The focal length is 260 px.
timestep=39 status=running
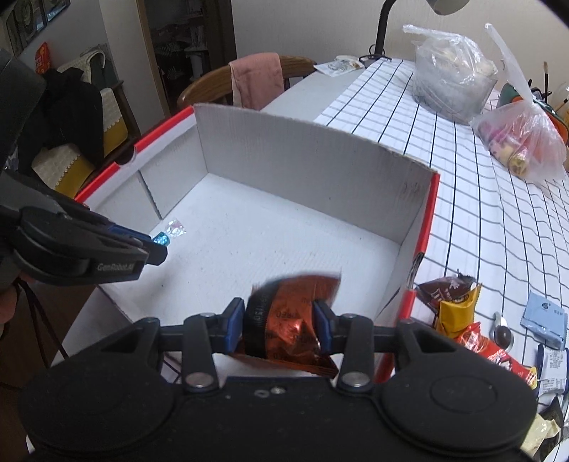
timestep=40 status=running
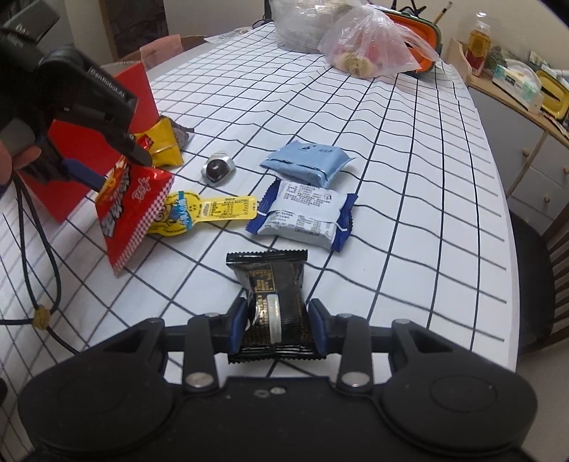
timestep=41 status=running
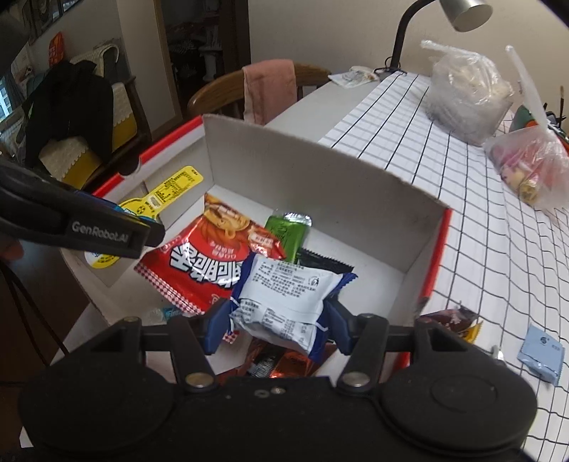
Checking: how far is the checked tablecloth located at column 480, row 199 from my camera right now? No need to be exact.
35cm
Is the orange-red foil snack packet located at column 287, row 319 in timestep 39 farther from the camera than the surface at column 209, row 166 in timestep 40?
No
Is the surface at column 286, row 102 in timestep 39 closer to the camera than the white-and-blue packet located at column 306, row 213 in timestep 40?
No
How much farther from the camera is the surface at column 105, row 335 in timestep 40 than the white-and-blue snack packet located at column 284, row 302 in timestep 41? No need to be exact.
3cm
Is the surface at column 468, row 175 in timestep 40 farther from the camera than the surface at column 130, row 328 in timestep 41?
Yes
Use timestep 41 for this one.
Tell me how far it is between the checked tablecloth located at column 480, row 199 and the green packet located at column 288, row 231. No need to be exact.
34cm
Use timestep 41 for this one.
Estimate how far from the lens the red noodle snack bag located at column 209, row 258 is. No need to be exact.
21cm
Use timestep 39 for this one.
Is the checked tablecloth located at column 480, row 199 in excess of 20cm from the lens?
Yes
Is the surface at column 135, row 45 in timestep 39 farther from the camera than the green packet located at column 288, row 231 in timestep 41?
Yes
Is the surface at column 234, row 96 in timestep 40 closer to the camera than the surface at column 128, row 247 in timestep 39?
No
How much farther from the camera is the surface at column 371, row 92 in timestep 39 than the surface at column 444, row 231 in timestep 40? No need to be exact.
31cm
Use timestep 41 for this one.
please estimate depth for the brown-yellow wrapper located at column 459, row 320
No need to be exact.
20cm
